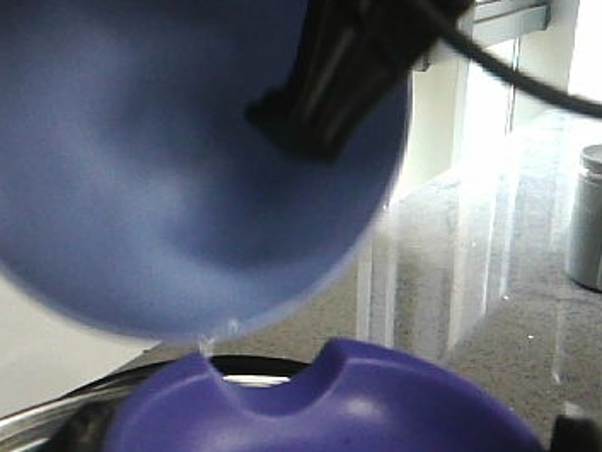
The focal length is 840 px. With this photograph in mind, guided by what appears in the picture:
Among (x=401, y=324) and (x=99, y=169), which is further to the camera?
(x=401, y=324)

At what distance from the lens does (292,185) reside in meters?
0.316

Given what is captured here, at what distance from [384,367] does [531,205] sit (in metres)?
0.929

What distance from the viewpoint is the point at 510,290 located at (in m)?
0.786

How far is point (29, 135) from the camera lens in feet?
0.900

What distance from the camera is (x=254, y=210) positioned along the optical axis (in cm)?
31.7

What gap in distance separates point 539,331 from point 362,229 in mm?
451

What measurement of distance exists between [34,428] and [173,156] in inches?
6.07

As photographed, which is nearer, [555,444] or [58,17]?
[555,444]

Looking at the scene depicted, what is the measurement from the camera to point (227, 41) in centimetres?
30.1

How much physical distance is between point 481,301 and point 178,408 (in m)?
0.685

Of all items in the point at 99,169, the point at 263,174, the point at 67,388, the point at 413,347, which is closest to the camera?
the point at 99,169

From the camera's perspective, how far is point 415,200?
3.345 ft

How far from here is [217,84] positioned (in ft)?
1.006

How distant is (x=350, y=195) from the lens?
313 mm

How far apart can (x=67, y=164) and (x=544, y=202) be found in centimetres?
82.6

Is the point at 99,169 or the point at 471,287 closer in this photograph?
the point at 99,169

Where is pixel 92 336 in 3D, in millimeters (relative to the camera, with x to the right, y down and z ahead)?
(-150, 80, 617)

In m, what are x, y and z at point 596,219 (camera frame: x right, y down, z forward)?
(0.269, -0.006, 0.757)

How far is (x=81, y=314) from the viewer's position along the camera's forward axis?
0.891ft

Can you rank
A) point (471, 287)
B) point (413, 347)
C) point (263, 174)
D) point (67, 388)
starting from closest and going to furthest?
point (263, 174)
point (67, 388)
point (413, 347)
point (471, 287)

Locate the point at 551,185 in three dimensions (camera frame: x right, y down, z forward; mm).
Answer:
(327, -53, 1085)

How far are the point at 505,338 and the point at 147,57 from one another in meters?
0.488
